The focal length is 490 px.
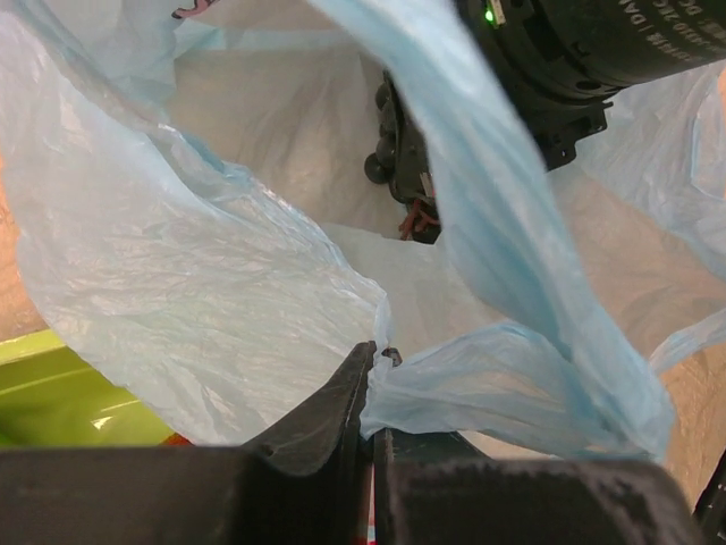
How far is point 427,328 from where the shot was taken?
259 mm

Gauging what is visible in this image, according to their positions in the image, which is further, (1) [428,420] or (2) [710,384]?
(2) [710,384]

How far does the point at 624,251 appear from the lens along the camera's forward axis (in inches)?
10.56

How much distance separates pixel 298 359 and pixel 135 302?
0.068 m

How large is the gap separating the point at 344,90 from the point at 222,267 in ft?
0.489

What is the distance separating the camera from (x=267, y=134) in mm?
293

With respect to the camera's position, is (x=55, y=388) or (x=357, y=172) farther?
(x=357, y=172)

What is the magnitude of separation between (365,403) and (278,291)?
11.2cm

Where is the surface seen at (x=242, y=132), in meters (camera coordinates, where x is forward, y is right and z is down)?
(0.294, -0.071, -0.082)

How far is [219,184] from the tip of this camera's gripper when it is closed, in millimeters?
114

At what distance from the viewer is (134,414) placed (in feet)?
0.851

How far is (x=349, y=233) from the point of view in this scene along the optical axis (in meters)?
0.279

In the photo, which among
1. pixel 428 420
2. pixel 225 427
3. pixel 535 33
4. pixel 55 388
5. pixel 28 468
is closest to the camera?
pixel 28 468

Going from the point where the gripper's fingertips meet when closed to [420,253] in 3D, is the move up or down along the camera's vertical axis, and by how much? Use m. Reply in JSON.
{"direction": "up", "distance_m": 0.036}

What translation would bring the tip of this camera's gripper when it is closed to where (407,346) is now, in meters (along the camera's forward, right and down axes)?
(0.108, 0.019, 0.014)

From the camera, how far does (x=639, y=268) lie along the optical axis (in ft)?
0.878

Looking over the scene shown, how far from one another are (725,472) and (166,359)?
296 mm

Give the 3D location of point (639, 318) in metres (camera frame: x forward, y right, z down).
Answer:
(0.265, 0.158, 0.026)

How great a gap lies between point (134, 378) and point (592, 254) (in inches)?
9.43

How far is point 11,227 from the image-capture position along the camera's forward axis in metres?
0.283

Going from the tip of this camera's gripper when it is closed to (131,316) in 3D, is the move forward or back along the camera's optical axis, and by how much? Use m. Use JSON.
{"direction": "forward", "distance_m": 0.051}

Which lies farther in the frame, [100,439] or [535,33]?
[100,439]

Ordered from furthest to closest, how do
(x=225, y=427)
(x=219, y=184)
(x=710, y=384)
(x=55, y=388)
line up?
(x=710, y=384) > (x=55, y=388) > (x=219, y=184) > (x=225, y=427)

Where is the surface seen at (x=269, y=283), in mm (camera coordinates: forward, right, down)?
(207, -38, 5)

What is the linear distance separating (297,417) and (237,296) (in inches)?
4.82

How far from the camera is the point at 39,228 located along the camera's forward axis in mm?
201

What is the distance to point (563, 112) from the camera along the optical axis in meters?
0.167
